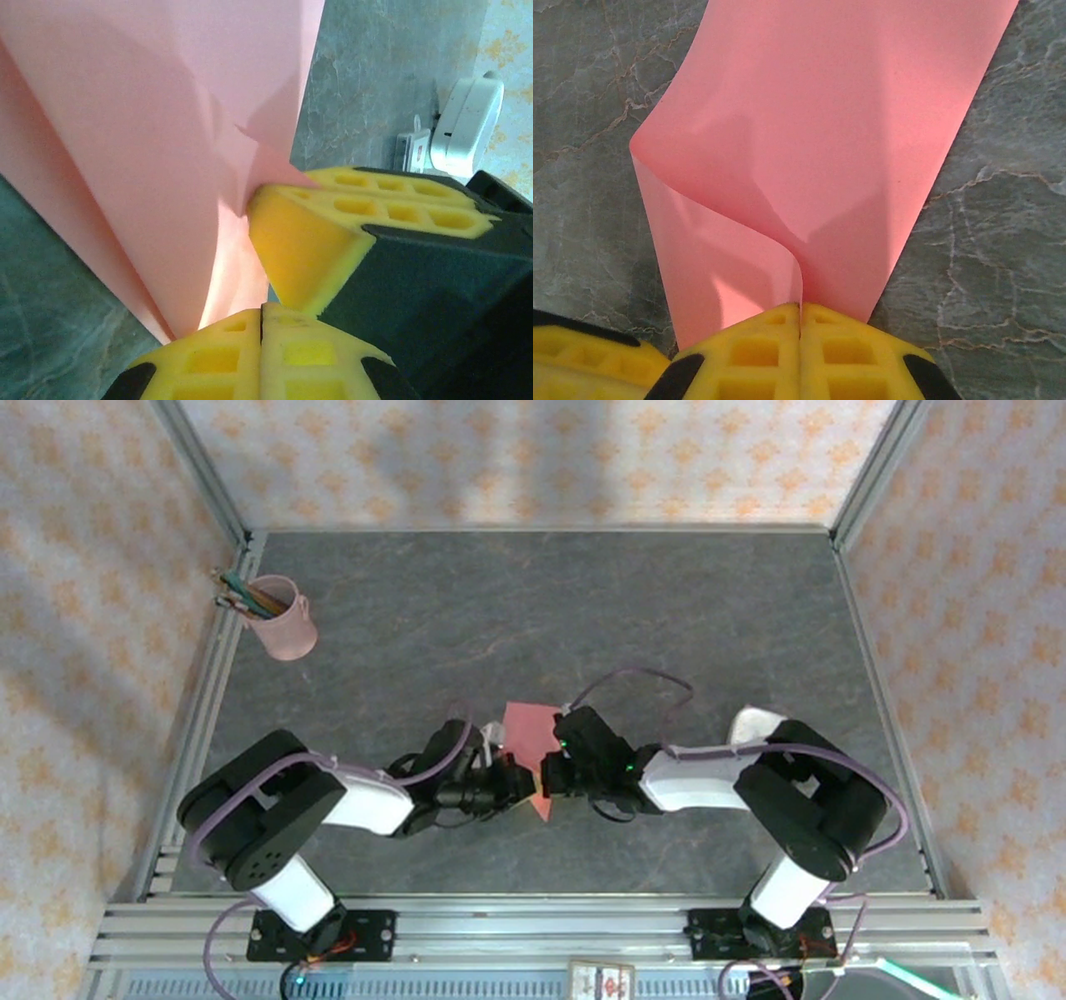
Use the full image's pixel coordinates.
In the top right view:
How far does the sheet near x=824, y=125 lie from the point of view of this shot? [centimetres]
9.4

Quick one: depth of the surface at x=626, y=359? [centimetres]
9.4

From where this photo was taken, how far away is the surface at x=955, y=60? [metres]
0.080

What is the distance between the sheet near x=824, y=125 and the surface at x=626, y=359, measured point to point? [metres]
0.089

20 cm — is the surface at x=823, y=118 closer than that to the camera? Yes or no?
Yes.

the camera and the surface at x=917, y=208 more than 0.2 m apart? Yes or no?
No.

